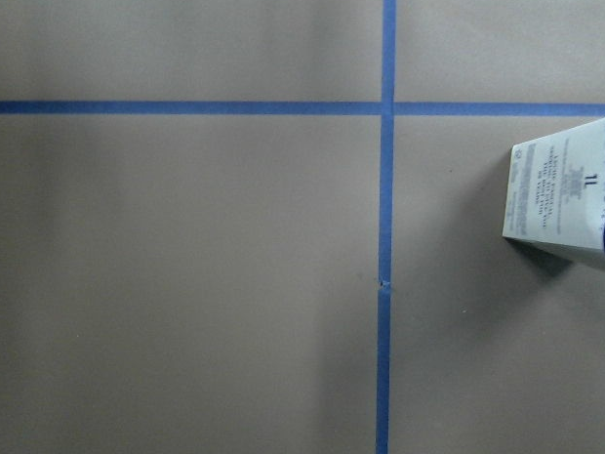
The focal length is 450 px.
**which is deeper the spot at pixel x=597, y=158 or the spot at pixel x=99, y=336
Reply in plain English.**
From the camera's viewpoint, the farther of the spot at pixel x=597, y=158 and the spot at pixel x=99, y=336 is the spot at pixel x=99, y=336.

**What's the as-the-crow-flies distance from the spot at pixel x=579, y=65 to the spot at pixel x=293, y=262 (centimetres)? Reply in plain English.**
distance from the spot at pixel x=579, y=65 to the spot at pixel x=293, y=262 is roughly 26.3cm

**What is the Euclidean distance between the spot at pixel x=67, y=278 and the spot at pixel x=47, y=48 (centimetres)? Reply in plain English.**
A straight line from the spot at pixel x=67, y=278 to the spot at pixel x=47, y=48 would be 17.5cm long.

**Between the spot at pixel x=597, y=158 and the spot at pixel x=99, y=336, how far is it (centimetres)? Reply in plain English.**
The spot at pixel x=99, y=336 and the spot at pixel x=597, y=158 sit about 35.7cm from each other.

**Depth reading at the spot at pixel x=67, y=278 (centimetres)? Reply in plain English.**
In this image, the depth of the spot at pixel x=67, y=278 is roughly 35.1cm.

